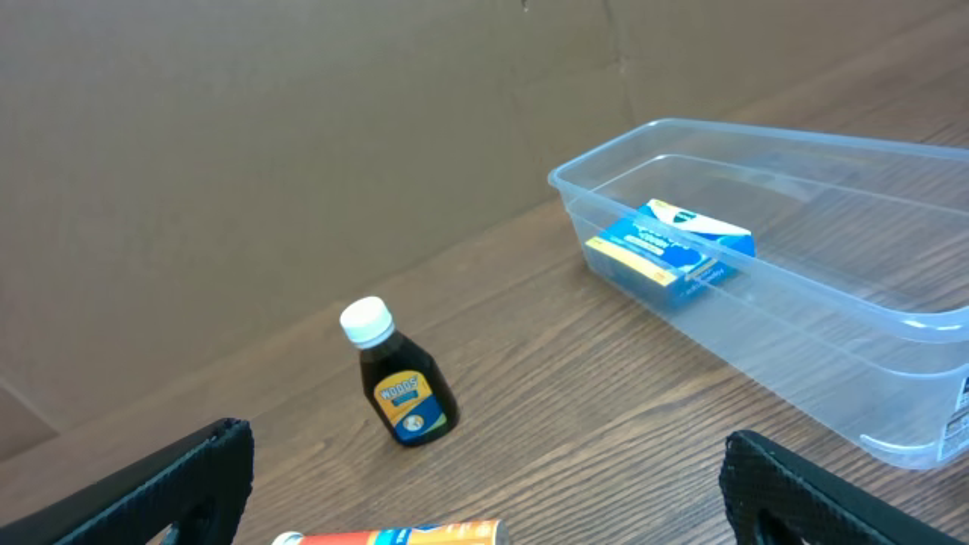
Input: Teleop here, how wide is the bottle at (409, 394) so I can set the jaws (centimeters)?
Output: 4.8 cm
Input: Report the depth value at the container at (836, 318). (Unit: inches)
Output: 8.1 in
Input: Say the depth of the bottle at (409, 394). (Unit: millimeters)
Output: 326 mm
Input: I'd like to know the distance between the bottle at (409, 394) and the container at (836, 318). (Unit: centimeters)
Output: 24.0 cm
